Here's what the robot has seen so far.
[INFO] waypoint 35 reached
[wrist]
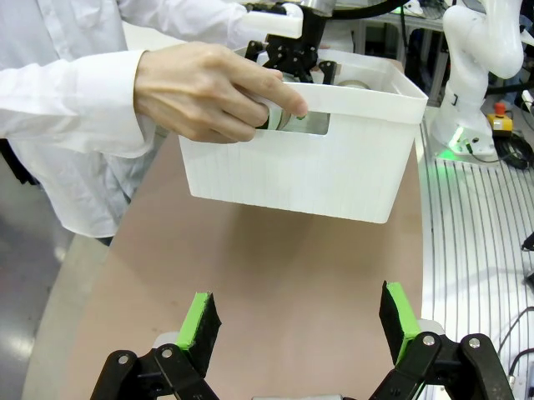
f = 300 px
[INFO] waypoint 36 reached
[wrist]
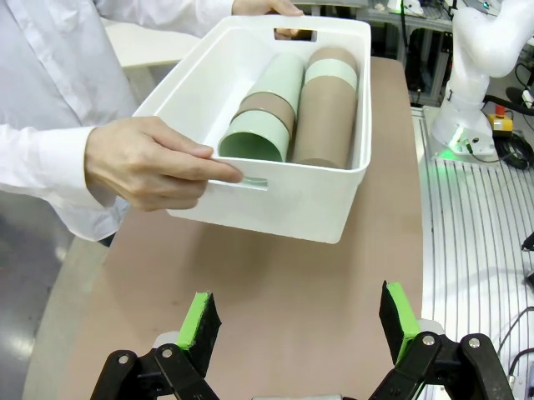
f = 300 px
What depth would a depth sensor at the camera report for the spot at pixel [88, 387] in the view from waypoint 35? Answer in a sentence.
The spot at pixel [88, 387] in the view from waypoint 35 has a depth from the camera of 41.0cm.
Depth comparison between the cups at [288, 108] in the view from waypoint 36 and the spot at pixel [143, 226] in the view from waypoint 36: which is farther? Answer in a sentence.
Ranking the cups at [288, 108] in the view from waypoint 36 and the spot at pixel [143, 226] in the view from waypoint 36 by depth, the farther comes out as the spot at pixel [143, 226] in the view from waypoint 36.
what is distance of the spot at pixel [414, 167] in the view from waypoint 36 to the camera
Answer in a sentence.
Seen from the camera, the spot at pixel [414, 167] in the view from waypoint 36 lies at a depth of 60.2cm.
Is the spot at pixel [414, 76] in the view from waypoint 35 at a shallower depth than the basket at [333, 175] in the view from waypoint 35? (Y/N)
N.
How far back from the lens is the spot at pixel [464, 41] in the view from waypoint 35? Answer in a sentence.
The spot at pixel [464, 41] in the view from waypoint 35 lies at roughly 53.2cm from the camera.
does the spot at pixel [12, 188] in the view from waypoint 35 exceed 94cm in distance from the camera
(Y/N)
Y.
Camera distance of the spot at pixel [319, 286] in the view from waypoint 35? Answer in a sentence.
The distance between the camera and the spot at pixel [319, 286] in the view from waypoint 35 comes out to 48.5cm.
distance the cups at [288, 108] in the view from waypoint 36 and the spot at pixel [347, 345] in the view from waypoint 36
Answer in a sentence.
As the crow flies, the cups at [288, 108] in the view from waypoint 36 to the spot at pixel [347, 345] in the view from waypoint 36 is 35.4cm.
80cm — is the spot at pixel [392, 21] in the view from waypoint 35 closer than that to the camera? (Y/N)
N.
